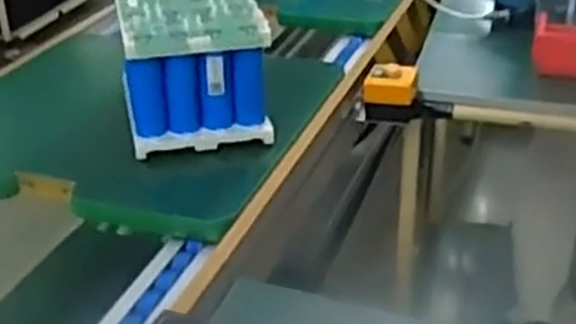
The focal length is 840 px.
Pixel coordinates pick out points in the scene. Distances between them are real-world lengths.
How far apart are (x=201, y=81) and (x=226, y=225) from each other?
20.1 cm

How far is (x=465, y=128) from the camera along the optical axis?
105.69 inches

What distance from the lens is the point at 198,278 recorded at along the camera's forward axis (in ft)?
2.798

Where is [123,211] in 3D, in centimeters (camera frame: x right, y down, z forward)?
(-18.2, 5.5, 93.4)

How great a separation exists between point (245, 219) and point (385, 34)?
579 millimetres

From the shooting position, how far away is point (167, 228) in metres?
0.927

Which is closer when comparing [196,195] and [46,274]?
[196,195]

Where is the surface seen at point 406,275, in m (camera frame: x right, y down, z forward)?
(0.200, 0.193, 1.419)

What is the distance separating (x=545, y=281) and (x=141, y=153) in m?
0.907

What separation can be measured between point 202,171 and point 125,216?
0.147 m

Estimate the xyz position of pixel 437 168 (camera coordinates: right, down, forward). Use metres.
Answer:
(0.347, 0.016, 1.945)

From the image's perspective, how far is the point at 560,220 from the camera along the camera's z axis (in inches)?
64.54

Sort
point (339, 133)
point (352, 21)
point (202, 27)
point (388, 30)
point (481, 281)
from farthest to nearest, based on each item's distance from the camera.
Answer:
point (481, 281)
point (352, 21)
point (388, 30)
point (339, 133)
point (202, 27)

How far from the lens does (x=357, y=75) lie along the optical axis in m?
1.265

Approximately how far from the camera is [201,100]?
104.0 centimetres

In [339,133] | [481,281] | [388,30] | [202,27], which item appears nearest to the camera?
[202,27]

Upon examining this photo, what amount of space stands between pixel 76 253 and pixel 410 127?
0.630m

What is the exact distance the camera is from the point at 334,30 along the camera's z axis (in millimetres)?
1547

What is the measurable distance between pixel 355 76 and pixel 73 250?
599 millimetres

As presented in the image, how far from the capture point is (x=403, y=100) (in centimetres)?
126.1

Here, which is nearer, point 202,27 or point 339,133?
point 202,27

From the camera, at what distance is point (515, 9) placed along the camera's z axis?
1530mm

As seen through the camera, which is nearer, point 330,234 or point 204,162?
point 204,162
